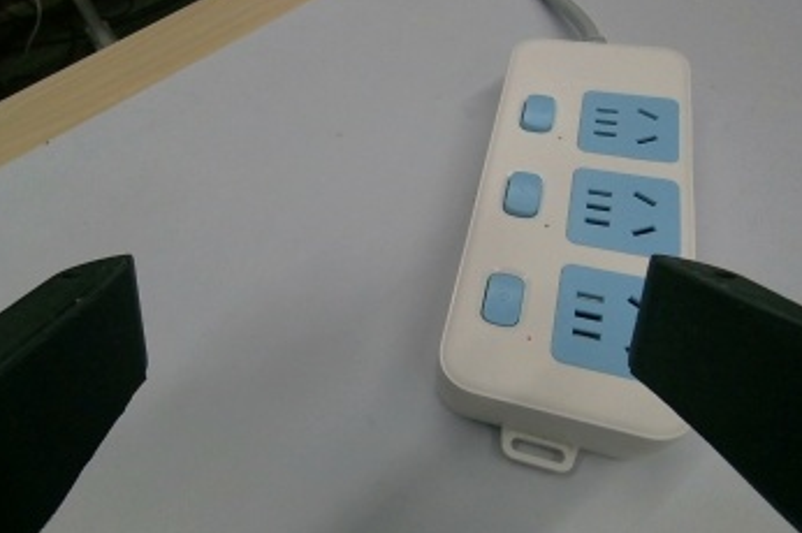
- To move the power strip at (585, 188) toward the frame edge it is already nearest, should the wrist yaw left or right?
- Left
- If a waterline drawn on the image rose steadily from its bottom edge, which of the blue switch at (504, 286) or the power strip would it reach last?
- The power strip
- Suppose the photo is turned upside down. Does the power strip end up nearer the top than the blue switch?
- No
